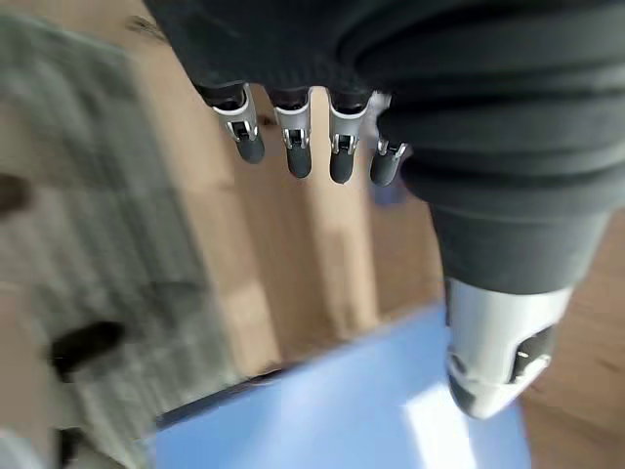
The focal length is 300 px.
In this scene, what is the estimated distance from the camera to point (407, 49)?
48 millimetres

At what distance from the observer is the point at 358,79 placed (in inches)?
2.49

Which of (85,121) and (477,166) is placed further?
(85,121)

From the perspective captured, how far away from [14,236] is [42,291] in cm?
10.4

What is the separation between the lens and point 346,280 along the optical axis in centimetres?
46.2

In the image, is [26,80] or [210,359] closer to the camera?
[26,80]

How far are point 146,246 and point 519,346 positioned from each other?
2.381 ft

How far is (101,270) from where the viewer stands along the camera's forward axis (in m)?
0.605

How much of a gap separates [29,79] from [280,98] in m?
0.613

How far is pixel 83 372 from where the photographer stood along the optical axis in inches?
23.98

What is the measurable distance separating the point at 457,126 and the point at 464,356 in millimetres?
57

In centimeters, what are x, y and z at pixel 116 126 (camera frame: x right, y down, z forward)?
(-39.2, -24.0, 58.7)

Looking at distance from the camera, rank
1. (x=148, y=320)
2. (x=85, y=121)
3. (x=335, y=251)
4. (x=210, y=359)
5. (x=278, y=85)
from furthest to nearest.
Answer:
(x=210, y=359)
(x=148, y=320)
(x=85, y=121)
(x=335, y=251)
(x=278, y=85)

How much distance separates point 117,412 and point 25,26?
734 mm

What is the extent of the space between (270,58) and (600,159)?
0.064 meters

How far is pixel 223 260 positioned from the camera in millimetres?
730

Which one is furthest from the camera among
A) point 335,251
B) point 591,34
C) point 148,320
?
point 148,320

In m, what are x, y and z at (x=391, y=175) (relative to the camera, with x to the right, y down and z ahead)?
(0.040, -0.044, 0.175)

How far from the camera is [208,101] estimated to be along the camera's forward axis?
118 millimetres

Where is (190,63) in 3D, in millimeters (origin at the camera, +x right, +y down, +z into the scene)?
(-34, -49, 79)

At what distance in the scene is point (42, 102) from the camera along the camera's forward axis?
50.3 cm

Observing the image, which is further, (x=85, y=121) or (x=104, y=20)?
(x=85, y=121)

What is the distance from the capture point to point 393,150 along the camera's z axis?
0.512ft
